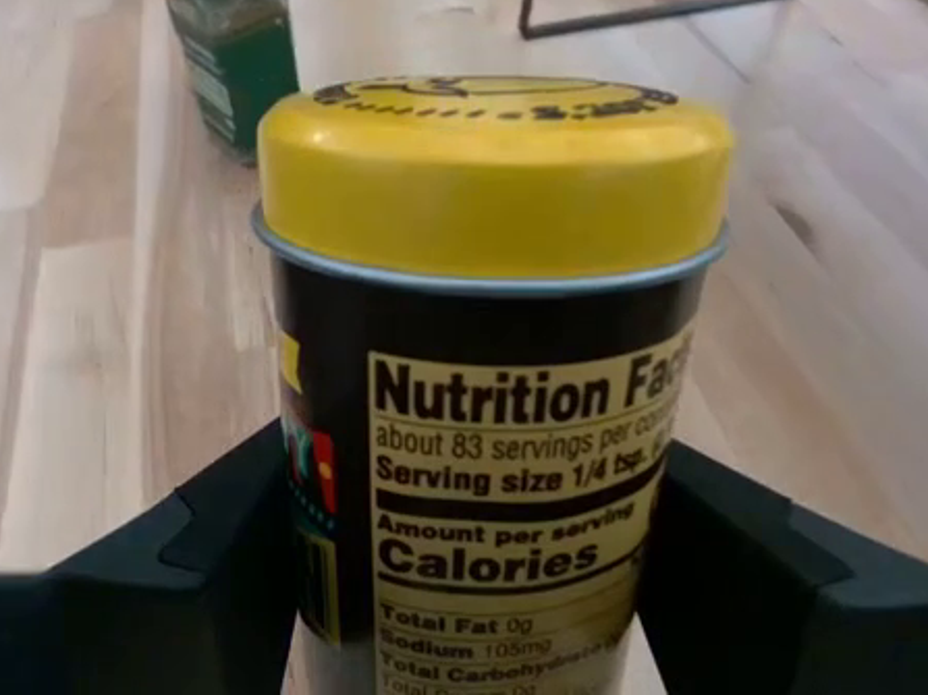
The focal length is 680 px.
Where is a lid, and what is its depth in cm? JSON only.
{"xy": [453, 177], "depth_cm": 5.1}
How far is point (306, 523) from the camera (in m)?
0.08
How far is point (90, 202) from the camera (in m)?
0.34
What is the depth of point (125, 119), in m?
0.39
